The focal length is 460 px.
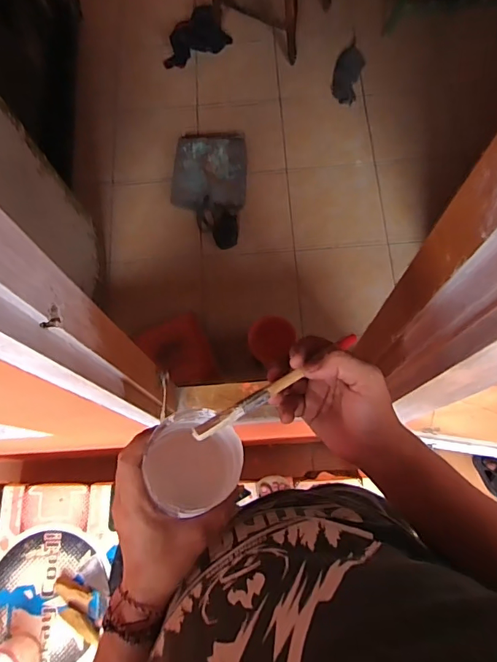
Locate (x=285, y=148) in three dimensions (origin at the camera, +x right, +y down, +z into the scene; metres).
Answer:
(0.167, -0.823, 2.055)

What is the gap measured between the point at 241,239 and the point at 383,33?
51.92 inches

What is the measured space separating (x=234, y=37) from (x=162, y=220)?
3.374ft

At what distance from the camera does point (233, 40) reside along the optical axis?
86.99 inches

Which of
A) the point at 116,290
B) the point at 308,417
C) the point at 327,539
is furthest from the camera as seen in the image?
the point at 116,290

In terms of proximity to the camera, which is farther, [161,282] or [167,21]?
[167,21]

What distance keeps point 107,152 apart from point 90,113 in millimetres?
200

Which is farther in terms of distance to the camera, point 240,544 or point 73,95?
point 73,95

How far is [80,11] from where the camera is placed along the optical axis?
2286 millimetres

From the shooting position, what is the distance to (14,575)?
4.290 feet

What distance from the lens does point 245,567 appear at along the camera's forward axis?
35.8 cm

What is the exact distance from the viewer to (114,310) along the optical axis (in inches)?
74.64

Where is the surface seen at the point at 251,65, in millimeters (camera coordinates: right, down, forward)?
(13, -1270, 2188)

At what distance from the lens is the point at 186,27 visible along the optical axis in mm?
2223

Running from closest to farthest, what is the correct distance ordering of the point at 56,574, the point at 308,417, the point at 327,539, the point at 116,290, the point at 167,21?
the point at 327,539, the point at 308,417, the point at 56,574, the point at 116,290, the point at 167,21

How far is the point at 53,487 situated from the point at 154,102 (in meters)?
1.697

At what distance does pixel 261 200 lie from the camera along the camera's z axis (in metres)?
1.978

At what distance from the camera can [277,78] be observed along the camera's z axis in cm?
217.3

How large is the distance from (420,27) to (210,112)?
3.574 feet

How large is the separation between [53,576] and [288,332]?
3.387ft

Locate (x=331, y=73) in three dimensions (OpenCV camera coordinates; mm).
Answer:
(389, -1213, 2155)

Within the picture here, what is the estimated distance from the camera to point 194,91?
7.021 feet

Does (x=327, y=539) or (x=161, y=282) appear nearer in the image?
(x=327, y=539)
